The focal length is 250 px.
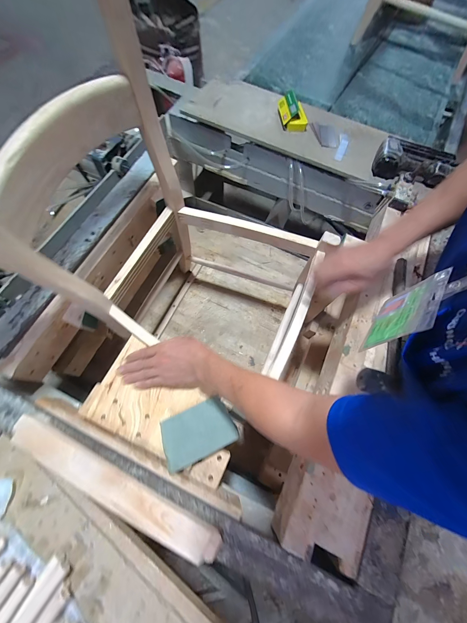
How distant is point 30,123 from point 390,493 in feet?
1.979

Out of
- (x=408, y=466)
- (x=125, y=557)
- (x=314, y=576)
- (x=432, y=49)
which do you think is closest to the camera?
(x=408, y=466)

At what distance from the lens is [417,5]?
114.7cm

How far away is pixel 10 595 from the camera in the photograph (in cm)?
39.0

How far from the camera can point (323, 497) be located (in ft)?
1.418

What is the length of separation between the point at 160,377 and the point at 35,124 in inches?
17.52

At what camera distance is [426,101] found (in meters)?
1.046

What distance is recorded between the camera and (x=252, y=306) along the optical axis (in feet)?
3.366

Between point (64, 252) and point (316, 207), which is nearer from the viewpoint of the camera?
point (64, 252)

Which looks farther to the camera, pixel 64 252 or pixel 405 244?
pixel 64 252

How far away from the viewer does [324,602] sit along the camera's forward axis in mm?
396

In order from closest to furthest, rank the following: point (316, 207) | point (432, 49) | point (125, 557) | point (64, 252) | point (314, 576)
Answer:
1. point (314, 576)
2. point (125, 557)
3. point (64, 252)
4. point (316, 207)
5. point (432, 49)

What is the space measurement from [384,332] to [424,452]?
113mm

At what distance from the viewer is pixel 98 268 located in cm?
60.2

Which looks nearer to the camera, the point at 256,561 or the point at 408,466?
the point at 408,466

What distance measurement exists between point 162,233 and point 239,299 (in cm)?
46.0

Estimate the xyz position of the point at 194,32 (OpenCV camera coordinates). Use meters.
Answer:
(-0.251, -1.782, 1.597)

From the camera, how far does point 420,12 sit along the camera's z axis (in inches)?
45.33

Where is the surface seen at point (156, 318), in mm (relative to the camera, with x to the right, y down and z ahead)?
(-304, 29, 990)

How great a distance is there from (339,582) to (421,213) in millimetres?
633

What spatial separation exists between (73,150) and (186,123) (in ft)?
1.910

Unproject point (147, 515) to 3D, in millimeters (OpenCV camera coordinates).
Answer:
(-135, 320, 393)

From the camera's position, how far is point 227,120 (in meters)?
0.799
